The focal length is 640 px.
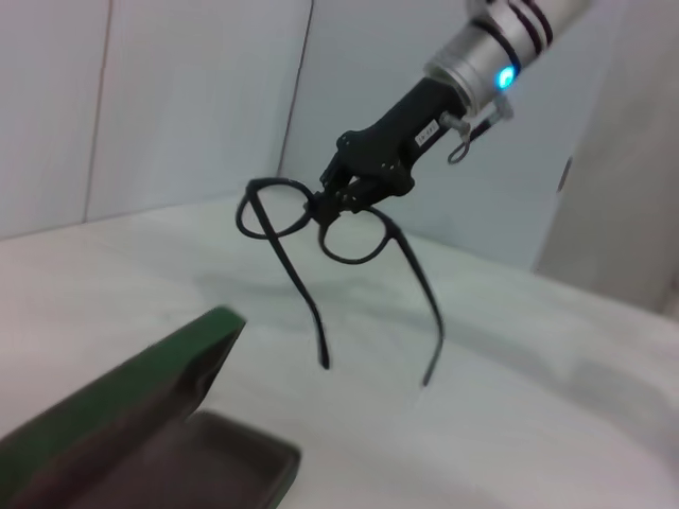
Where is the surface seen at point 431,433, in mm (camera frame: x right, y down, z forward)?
(64, 114, 420)

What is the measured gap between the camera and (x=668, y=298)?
1801 mm

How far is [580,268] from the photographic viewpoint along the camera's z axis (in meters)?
1.444

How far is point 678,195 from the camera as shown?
1689 mm

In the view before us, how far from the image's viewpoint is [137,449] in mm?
307

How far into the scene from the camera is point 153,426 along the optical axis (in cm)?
31.1

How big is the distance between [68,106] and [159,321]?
0.704ft

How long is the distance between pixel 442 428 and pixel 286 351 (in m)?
0.126

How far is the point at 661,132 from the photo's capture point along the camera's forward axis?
1.596 m

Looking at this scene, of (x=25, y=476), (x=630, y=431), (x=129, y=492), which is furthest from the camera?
(x=630, y=431)

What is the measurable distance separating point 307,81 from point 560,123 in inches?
14.00

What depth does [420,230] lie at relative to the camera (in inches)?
35.32

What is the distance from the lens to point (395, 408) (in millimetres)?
439

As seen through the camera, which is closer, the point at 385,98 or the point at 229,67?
the point at 229,67

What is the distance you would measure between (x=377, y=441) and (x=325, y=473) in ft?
0.171

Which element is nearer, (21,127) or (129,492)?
(129,492)

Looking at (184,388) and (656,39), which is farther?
(656,39)

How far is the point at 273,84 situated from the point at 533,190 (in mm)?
369

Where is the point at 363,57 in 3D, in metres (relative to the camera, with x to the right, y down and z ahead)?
(0.043, -0.277, 0.898)

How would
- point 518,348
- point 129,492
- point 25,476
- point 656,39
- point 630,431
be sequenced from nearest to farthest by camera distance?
point 25,476
point 129,492
point 630,431
point 518,348
point 656,39

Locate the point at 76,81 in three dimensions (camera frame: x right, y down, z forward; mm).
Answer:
(-217, -150, 553)

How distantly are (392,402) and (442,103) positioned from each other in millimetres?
218

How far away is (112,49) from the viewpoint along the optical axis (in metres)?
0.578
